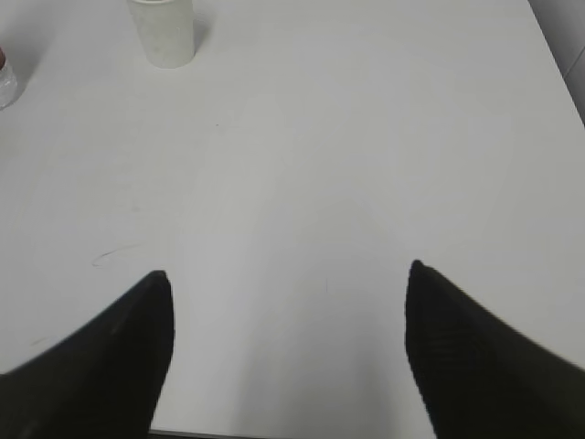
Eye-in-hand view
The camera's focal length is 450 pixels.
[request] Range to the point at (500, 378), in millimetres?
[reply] 74
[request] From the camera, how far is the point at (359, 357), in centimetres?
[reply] 32
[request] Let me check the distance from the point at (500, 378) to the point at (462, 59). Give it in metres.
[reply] 0.53
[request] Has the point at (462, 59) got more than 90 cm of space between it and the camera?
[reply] No
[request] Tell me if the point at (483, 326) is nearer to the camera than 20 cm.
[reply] Yes
